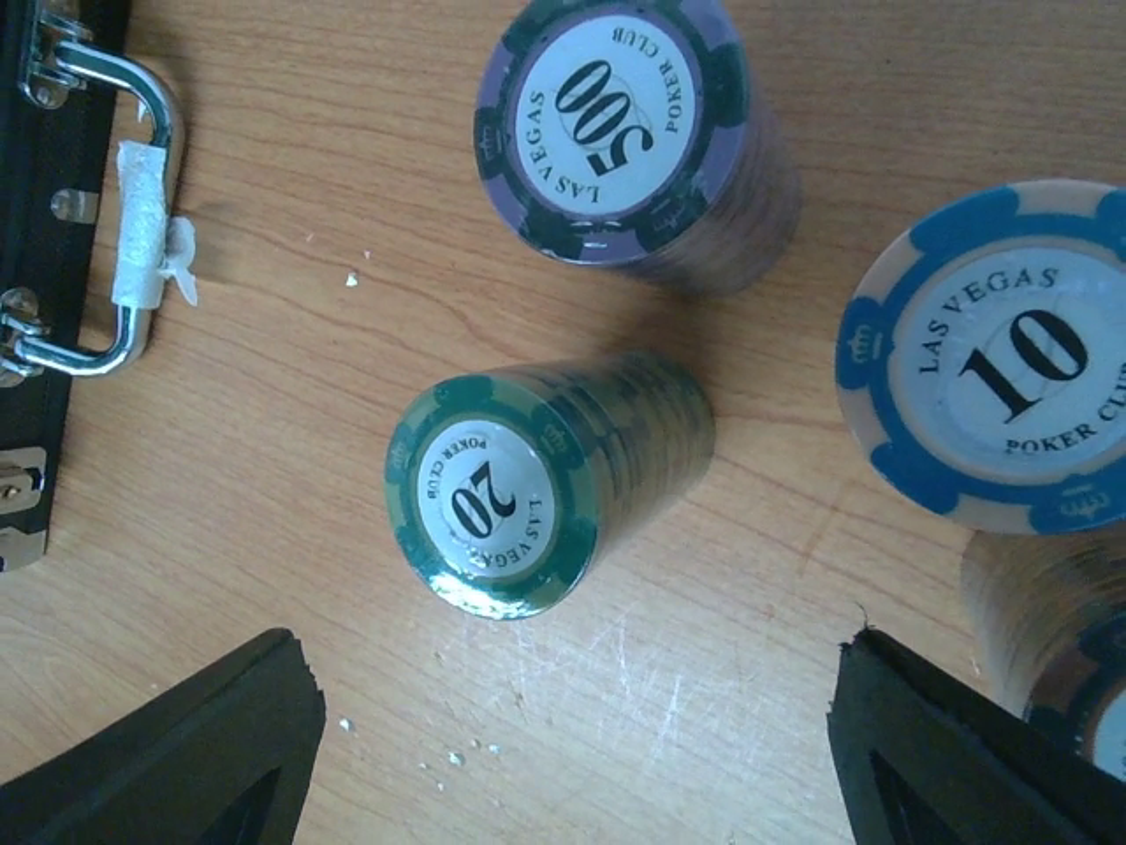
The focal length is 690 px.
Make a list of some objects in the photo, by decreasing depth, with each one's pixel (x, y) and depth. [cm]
- black case: [43, 152]; 21.9 cm
- green poker chip stack: [504, 488]; 10.8 cm
- purple poker chip stack: [639, 139]; 9.2 cm
- blue poker chip stack: [980, 363]; 7.9 cm

